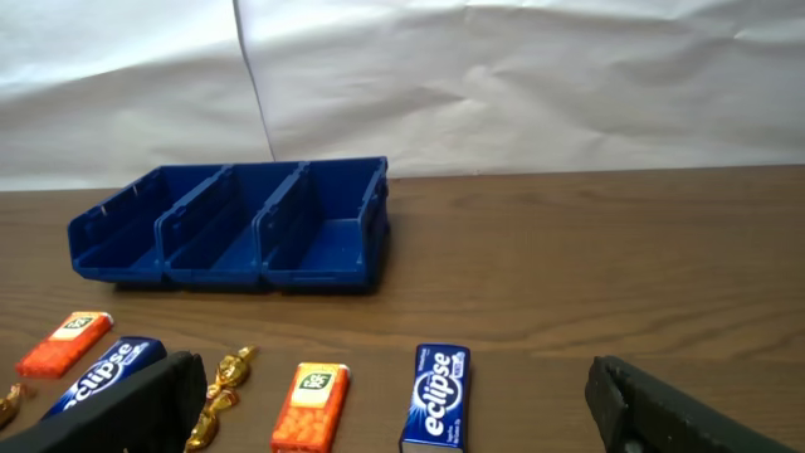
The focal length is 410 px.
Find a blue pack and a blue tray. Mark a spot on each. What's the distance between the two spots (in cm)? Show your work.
Blue pack: at (437, 410), depth ~ 25.2 cm
Blue tray: at (166, 222), depth ~ 39.2 cm
Offset in the image plane ~ 27.3 cm
Depth offset = 39.2 - 25.2 = 14.0 cm
Total distance = sqrt(offset in the image plane**2 + depth offset**2) = sqrt(27.3**2 + 14.0**2) = 30.7 cm
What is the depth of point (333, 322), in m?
0.36
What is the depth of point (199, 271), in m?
0.39
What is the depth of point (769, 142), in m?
0.54
